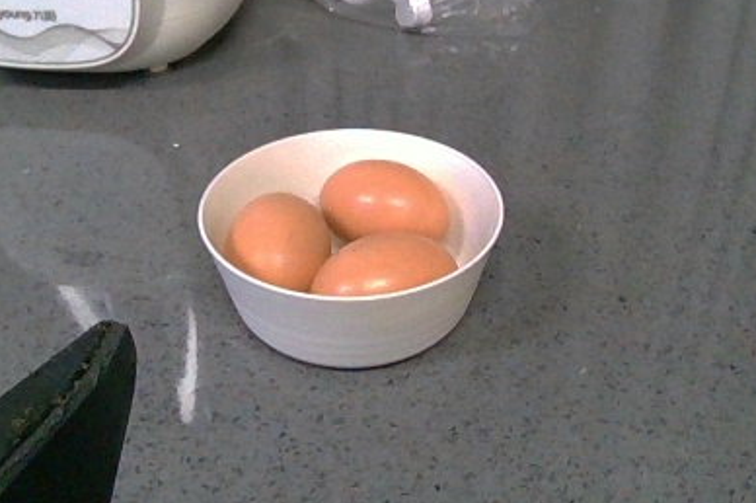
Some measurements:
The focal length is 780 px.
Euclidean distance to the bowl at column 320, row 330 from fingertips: 17 centimeters.
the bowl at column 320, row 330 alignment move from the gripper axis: Left 3 centimeters, down 11 centimeters.
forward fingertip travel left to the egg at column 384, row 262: 15 centimeters.
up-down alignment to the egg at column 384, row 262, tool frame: Down 10 centimeters.
